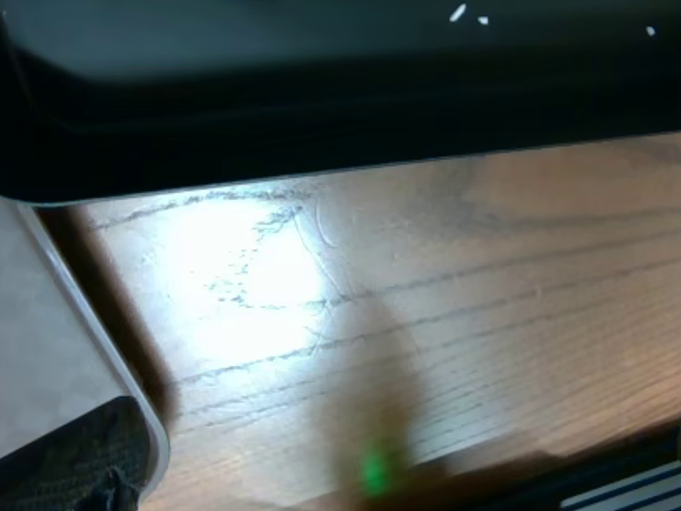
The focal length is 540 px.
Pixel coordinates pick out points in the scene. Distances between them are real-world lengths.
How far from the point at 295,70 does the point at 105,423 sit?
5.08 inches

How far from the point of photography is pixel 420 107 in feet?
0.618

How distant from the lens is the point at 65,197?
0.520ft

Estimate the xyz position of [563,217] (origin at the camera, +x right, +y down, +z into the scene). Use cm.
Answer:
(9.7, -1.7, 22.4)

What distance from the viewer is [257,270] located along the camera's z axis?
22.1cm

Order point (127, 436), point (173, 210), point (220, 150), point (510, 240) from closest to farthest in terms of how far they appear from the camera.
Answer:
point (127, 436) → point (220, 150) → point (173, 210) → point (510, 240)

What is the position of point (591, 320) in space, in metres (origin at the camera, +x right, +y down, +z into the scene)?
(0.124, 0.032, 0.254)

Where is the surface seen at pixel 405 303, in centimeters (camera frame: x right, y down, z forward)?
(2.9, 2.1, 23.7)

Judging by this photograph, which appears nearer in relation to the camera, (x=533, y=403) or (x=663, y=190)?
(x=663, y=190)

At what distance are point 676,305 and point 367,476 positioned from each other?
0.183 metres

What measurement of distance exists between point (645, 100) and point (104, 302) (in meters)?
0.220

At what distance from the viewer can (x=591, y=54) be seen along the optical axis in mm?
187

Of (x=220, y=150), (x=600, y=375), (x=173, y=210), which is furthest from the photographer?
(x=600, y=375)

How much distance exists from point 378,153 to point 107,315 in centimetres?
13.0

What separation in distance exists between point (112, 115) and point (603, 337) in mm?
237

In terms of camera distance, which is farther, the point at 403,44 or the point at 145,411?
the point at 145,411

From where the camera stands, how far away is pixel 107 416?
0.299 feet

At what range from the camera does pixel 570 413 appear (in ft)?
0.934

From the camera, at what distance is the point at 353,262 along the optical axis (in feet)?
0.735

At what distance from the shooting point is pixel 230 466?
273 millimetres

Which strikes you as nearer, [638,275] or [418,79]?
[418,79]

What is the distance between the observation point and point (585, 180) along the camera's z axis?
21.6cm

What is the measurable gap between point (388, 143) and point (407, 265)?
0.227 feet
